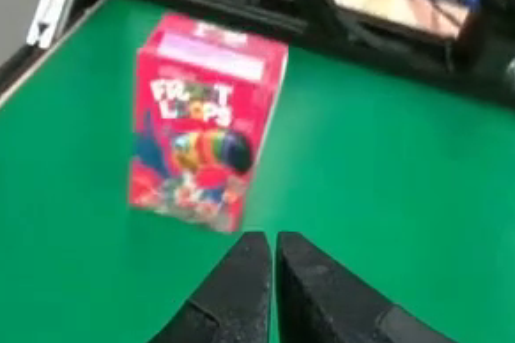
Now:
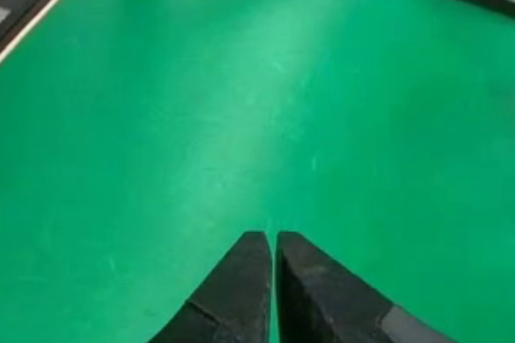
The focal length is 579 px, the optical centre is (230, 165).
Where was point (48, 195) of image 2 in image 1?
out of view
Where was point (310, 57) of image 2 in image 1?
[301, 193]
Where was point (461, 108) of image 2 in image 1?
[500, 255]
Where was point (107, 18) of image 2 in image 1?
[36, 152]
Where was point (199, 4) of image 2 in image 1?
hidden
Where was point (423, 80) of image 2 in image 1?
[447, 216]
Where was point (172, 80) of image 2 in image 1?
[117, 239]
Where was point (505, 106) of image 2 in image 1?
out of view
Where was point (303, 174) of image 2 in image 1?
out of view
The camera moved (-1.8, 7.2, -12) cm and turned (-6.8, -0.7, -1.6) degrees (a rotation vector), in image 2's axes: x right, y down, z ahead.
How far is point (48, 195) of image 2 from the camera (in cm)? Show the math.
Same point in image 1: out of view, so can't triangulate
Depth ≈ 39.0 cm
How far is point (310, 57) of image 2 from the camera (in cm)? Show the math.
Same point in image 1: (301, 193)
Lens distortion: small
Without the rotation = (301, 193) rotated by (6.8, 0.7, 1.6) degrees = (308, 126)
Shift in y = 126 - 57 = 69 px
Pixels from centre = 126 - 165 = -39 px
Depth = (focal length * move down - pixels from centre * move ahead) / shift = (579 * 7.2 - (-39) * (-12)) / 69 = (4168.8 - 468) / 69 = 3700.8 / 69 = 53.6 cm
